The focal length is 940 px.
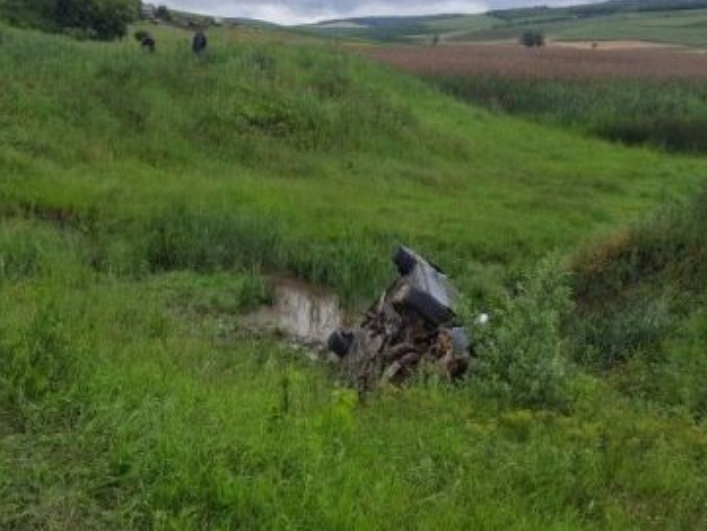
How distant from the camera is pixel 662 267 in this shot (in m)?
13.1

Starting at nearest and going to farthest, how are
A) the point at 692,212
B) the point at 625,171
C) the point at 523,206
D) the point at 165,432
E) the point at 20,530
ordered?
the point at 20,530 < the point at 165,432 < the point at 692,212 < the point at 523,206 < the point at 625,171

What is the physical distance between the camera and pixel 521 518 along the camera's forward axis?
4325mm

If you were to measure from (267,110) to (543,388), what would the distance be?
16.6 m

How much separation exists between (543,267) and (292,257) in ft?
18.0

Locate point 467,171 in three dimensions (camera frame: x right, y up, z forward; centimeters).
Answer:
(260, 221, 2250)

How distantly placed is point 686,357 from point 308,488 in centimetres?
701

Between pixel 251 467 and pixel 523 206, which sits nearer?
pixel 251 467

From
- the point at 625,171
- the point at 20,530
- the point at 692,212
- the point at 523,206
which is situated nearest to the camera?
the point at 20,530

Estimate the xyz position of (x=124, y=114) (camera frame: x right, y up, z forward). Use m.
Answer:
(-5.16, 3.41, 20.70)

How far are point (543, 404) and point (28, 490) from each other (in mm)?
3916

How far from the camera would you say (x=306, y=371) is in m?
7.94

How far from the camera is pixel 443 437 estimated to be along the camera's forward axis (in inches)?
218

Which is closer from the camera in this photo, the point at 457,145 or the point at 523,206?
the point at 523,206

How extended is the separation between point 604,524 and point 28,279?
23.3ft

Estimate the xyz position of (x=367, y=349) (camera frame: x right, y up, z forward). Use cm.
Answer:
(12, -81, 923)

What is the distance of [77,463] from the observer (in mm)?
4435

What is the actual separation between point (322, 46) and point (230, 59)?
8193mm

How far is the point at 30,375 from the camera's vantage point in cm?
521

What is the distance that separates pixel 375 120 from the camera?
2426cm

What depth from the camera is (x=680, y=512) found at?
5015mm

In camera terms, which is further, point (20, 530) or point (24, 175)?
point (24, 175)

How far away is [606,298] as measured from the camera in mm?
12942
